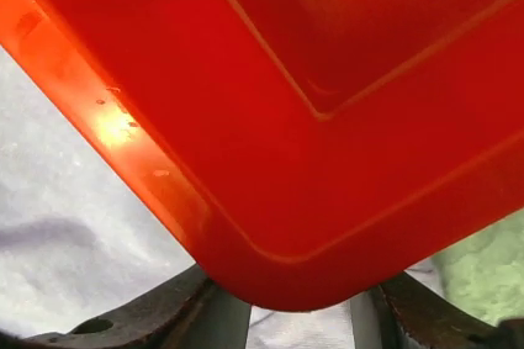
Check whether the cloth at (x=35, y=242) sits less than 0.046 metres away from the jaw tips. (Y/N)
N

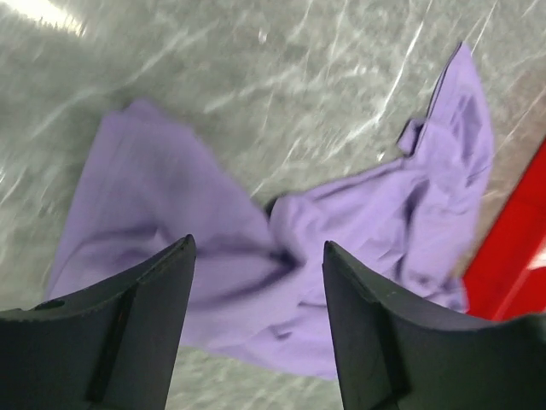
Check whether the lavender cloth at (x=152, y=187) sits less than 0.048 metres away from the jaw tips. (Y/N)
N

